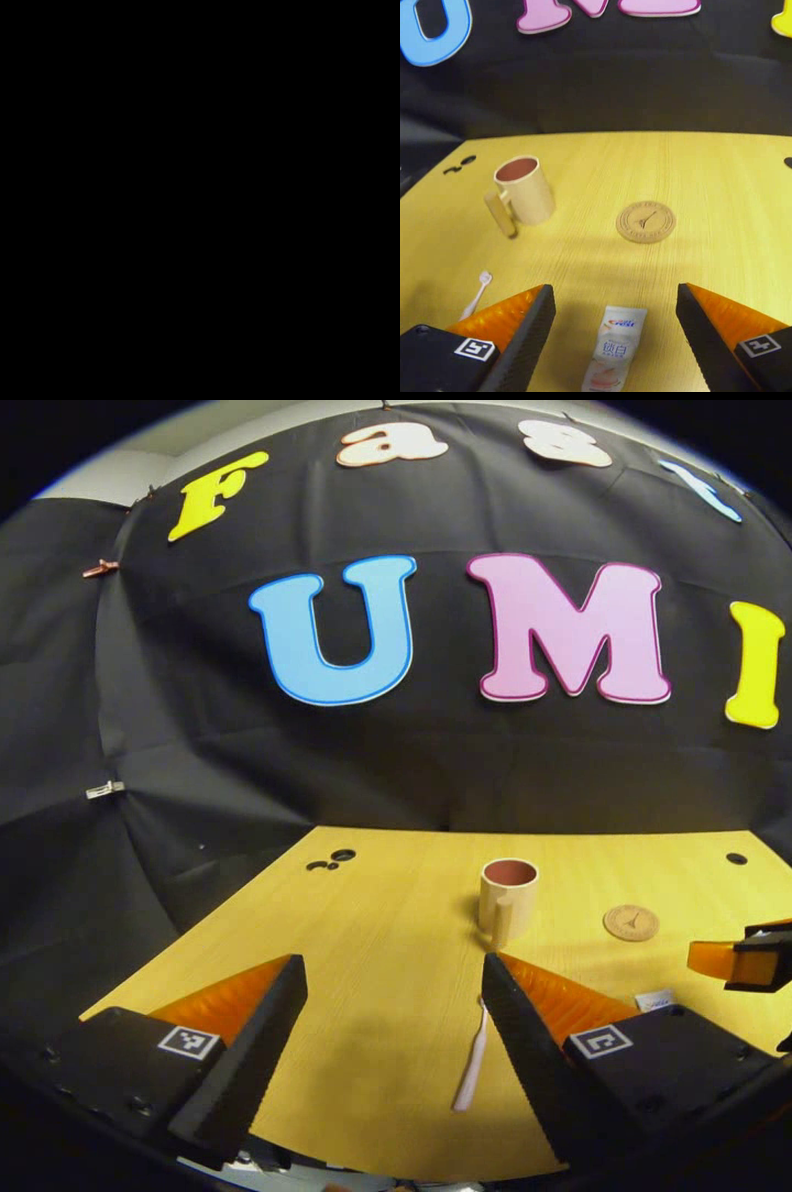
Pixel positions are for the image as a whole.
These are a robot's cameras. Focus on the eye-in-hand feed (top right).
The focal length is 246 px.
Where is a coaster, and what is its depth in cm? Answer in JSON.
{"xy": [646, 220], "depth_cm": 37.3}
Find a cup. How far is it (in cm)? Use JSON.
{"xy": [523, 191], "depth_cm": 35.1}
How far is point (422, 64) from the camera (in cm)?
44.1
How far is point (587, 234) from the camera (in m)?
0.367
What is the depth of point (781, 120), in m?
0.490
